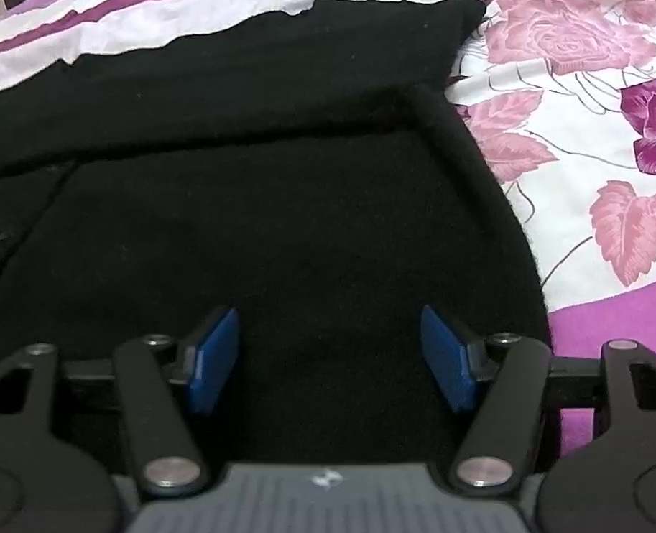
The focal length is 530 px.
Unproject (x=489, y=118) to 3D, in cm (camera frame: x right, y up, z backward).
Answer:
(7.5, 6.7, -23.3)

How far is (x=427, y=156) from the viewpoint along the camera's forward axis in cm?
21.3

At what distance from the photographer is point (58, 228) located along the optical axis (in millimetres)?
219

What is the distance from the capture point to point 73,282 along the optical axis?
0.191 metres

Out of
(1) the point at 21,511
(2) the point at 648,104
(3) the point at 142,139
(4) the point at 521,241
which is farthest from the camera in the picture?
(3) the point at 142,139

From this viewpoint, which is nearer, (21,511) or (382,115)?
(21,511)

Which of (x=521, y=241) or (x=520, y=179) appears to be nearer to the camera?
(x=521, y=241)

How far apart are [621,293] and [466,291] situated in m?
0.051

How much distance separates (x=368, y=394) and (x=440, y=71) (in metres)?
0.180

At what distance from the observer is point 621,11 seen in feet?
0.980

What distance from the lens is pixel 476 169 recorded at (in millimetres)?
190

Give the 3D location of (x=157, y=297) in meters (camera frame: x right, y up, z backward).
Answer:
(-0.059, -0.012, -0.179)

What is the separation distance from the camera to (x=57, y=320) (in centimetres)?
17.7

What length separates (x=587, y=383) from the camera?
0.088 metres

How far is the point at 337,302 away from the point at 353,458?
0.053m

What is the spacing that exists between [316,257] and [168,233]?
63 mm

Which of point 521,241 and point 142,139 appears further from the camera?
point 142,139

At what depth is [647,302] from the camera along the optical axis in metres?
0.148

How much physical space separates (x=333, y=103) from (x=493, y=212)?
0.107 m

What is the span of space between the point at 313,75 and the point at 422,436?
21.6cm

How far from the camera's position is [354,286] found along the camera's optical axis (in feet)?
0.556

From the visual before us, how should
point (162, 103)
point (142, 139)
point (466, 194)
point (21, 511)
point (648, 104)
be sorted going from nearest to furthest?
point (21, 511), point (466, 194), point (648, 104), point (142, 139), point (162, 103)

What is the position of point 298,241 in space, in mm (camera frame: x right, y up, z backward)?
(-10, 9, -189)
